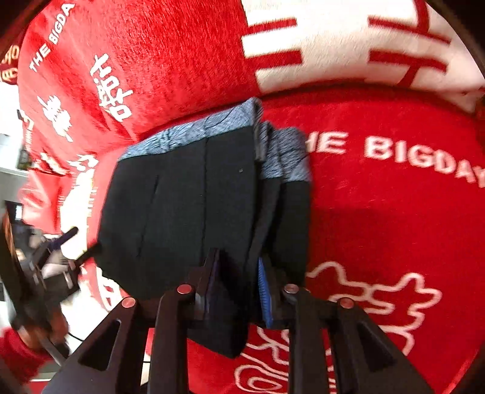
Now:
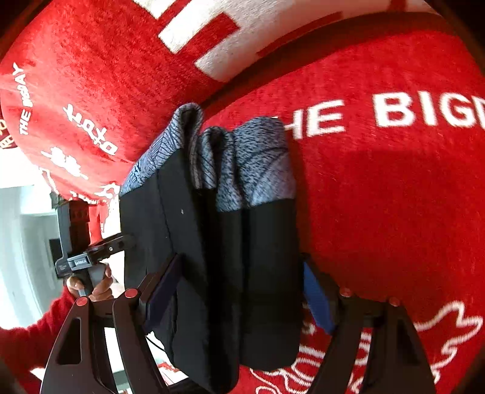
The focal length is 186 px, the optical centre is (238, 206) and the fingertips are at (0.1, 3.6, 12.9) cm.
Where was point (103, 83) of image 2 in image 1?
[160, 49]
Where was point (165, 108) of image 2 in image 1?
[205, 94]
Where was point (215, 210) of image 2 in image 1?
[259, 178]
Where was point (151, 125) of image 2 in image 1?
[182, 104]
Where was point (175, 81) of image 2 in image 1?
[231, 77]
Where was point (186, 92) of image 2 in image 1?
[233, 89]
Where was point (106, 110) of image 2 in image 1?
[145, 73]
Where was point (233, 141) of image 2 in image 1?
[278, 136]
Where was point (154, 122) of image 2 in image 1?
[187, 102]
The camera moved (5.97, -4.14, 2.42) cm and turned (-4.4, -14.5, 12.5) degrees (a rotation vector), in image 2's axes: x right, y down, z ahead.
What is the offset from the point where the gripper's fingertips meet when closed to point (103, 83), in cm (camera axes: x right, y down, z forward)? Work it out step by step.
Same point in image 1: (160, 49)
Lens distortion: too large to triangulate
Estimated depth: about 13.2 cm
Right of the camera: about -15.2 cm
Down from the camera: about -13.8 cm
Offset = (right, down, depth) - fingertips = (-15.2, -13.8, 13.2) - (0.1, 3.6, 12.9) = (-15.3, -17.4, 0.3) cm
Would closing now pinch that exact spot? no
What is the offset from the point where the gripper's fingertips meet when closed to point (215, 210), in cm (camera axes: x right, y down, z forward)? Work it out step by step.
Same point in image 1: (259, 178)
Lens distortion: small
Corrected for the turn = (259, 178) rotated by (4.4, 14.5, -12.5) degrees = (301, 152)
Parallax in x = 301 - 215 = 86 px
Pixels from centre = 301 - 238 = 63 px
Depth = (focal length * move right - pixels from centre * move ahead) / parallax = (186 * 5.97 - 63 * 2.42) / 86 = (1110.42 - 152.46) / 86 = 957.96 / 86 = 11.1 cm
Right of the camera = (x - centre x) * depth / focal length = (215 - 238) * 11.1 / 186 = -1.4 cm
Down from the camera = (y - centre y) * depth / focal length = (210 - 206) * 11.1 / 186 = 0.2 cm
Offset = (right, down, depth) - fingertips = (-1.4, 0.2, 11.1) - (0.1, 3.6, 12.9) = (-1.5, -3.4, -1.8) cm
Would closing now pinch that exact spot? no
